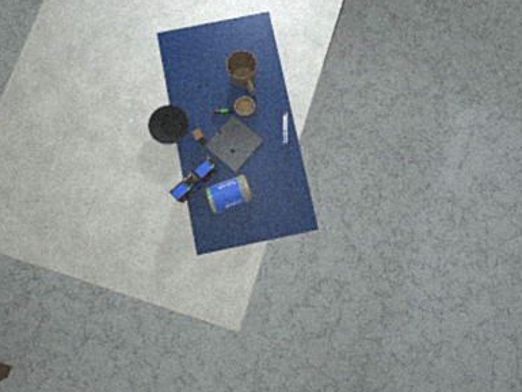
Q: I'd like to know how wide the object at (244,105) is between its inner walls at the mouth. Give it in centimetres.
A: 5
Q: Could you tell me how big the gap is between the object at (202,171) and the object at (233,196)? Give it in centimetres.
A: 2
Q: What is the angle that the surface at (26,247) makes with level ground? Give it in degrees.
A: 0
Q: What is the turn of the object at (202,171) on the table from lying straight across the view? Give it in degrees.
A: 43
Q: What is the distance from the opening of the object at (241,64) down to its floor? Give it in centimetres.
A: 9
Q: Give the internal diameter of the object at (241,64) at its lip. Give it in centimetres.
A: 8
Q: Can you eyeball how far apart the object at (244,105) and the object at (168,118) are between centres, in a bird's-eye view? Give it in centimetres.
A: 21
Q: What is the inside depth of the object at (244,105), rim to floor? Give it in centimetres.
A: 2
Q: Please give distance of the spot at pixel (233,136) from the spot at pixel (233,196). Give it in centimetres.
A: 19
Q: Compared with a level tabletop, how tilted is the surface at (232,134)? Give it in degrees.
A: 6
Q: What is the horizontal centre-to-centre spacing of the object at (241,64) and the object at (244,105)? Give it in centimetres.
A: 9
